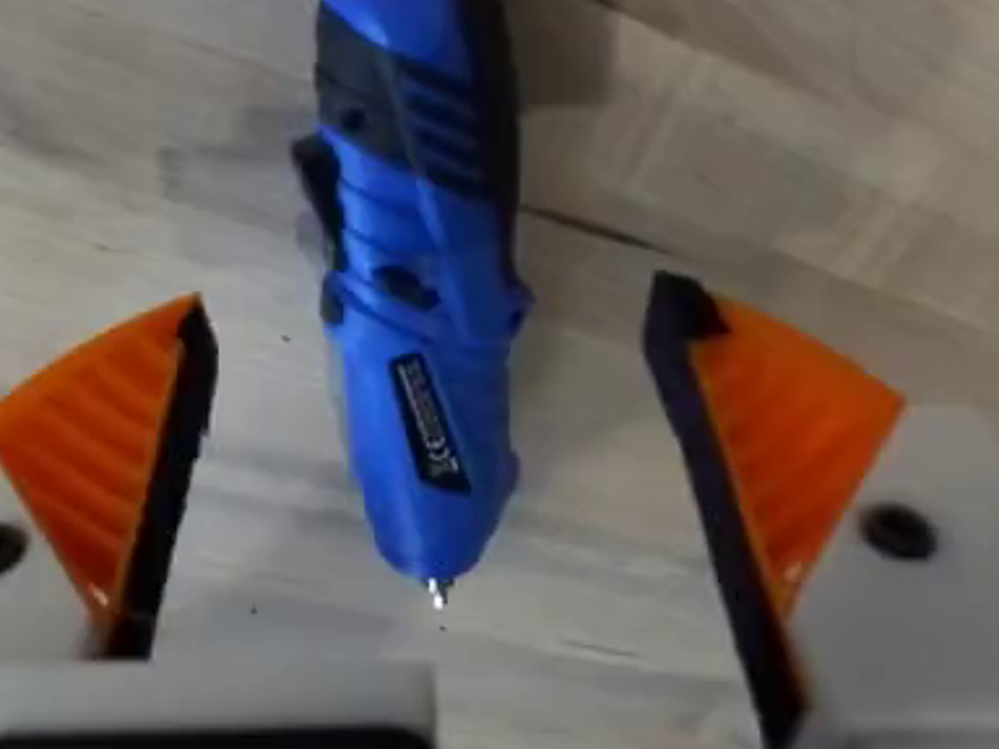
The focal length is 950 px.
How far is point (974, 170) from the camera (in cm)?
28.6
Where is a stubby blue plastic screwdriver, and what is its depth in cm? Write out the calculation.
Pixel: (409, 245)
Edge pixels: (325, 249), (514, 236)
Apparent size = √((514 - 325)² + (249 - 236)²) = 189 px
Real size ≈ 4.9 cm
Distance from the camera = focal length · real size / apparent size = 950 · 4.9 / 189 = 24.6 cm
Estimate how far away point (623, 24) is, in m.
0.256
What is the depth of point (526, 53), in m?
0.257
